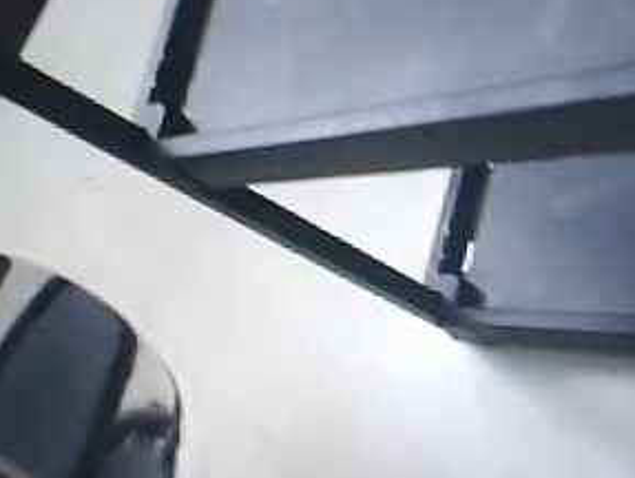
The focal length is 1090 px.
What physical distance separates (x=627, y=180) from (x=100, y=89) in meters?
0.509

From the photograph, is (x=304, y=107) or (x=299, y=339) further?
(x=299, y=339)

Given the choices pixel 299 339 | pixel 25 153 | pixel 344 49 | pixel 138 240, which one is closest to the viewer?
pixel 344 49

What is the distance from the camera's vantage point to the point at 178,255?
26.17 inches

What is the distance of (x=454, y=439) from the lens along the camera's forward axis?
46.1cm

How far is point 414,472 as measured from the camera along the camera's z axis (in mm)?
469

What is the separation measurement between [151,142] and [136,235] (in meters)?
0.359

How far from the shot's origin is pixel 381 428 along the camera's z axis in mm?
492

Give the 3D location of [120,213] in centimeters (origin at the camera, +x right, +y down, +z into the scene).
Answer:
(-13.4, -1.8, 73.6)

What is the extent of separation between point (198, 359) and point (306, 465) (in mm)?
120

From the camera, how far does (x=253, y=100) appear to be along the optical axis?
33.1cm

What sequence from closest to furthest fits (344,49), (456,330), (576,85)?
(576,85) → (344,49) → (456,330)

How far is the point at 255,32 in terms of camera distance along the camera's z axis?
34.5 centimetres

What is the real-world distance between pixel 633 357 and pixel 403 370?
0.365ft

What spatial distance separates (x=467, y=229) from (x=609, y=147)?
24.2 cm

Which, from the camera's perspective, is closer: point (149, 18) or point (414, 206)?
point (414, 206)

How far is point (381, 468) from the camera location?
483mm

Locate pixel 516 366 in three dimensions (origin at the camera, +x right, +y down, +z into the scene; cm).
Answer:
(8.1, 5.2, 45.3)

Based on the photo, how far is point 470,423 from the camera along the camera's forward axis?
0.458m

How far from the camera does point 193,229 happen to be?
2.179 feet

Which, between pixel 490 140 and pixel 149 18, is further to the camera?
pixel 149 18

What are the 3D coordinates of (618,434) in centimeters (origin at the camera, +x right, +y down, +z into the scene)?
(10.9, 7.2, 40.9)
